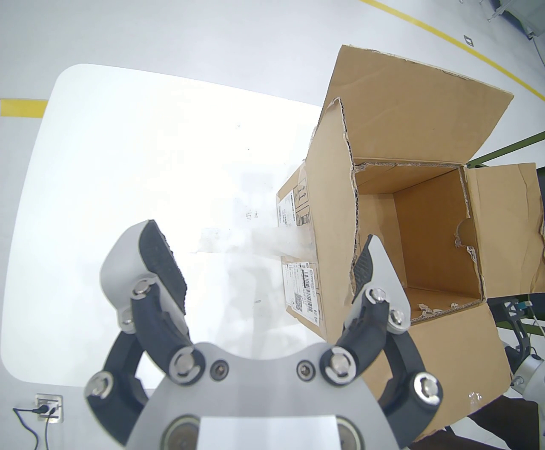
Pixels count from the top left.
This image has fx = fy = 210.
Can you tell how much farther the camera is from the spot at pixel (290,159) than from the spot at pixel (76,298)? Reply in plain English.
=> Approximately 12.3 centimeters.
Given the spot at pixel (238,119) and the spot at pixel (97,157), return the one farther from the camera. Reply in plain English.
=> That's the spot at pixel (238,119).
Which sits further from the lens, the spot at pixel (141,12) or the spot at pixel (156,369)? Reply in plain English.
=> The spot at pixel (141,12) is the farther one.
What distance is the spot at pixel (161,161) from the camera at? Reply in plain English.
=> Somewhere near 38.0 centimeters.
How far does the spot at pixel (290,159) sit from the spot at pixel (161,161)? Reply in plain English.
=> About 26.0 centimeters apart.
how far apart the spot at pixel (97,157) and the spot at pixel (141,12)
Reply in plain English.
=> The distance is about 133.2 centimeters.
